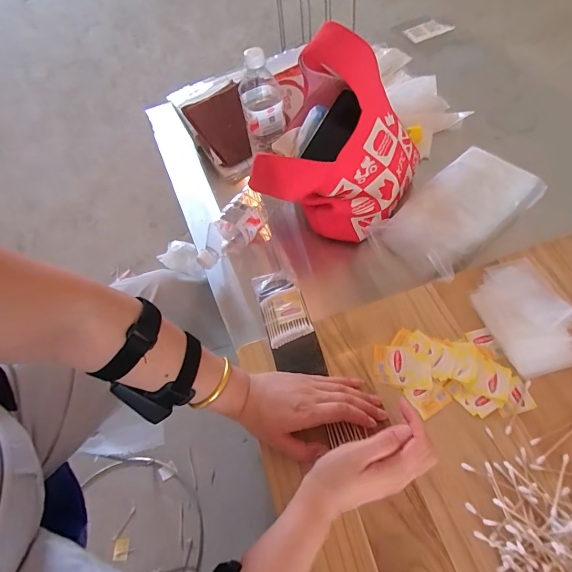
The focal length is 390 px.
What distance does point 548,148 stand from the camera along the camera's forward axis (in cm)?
71.8

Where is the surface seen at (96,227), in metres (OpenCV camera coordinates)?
(-0.702, -0.218, 1.443)

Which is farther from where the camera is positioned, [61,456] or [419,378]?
[61,456]

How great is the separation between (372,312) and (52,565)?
18.07 inches

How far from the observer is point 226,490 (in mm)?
881

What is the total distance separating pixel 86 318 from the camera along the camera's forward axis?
30.7 centimetres

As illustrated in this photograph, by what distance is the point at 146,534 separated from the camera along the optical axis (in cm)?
86.6

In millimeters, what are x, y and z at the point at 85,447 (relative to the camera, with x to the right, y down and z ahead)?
(-323, 260, 626)

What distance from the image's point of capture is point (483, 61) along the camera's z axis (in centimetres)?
83.5

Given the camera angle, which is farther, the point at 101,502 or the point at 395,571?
the point at 101,502

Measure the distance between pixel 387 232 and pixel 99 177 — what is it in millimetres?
1386

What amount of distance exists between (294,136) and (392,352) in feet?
1.280

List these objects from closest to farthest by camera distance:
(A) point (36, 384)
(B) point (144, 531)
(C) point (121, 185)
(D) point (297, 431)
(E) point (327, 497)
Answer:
(E) point (327, 497), (D) point (297, 431), (A) point (36, 384), (B) point (144, 531), (C) point (121, 185)

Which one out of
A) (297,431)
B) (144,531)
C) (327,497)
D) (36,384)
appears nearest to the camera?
(327,497)

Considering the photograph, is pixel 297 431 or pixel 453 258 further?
pixel 453 258

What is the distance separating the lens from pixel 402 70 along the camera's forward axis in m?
0.827

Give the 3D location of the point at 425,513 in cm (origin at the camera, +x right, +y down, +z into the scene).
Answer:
(14.2, 23.2, 39.6)

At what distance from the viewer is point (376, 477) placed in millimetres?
355

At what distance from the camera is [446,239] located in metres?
0.530

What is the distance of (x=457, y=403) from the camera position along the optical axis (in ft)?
1.484

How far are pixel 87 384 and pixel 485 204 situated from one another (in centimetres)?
61.5

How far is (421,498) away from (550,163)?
25.80 inches

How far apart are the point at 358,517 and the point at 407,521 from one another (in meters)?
0.048
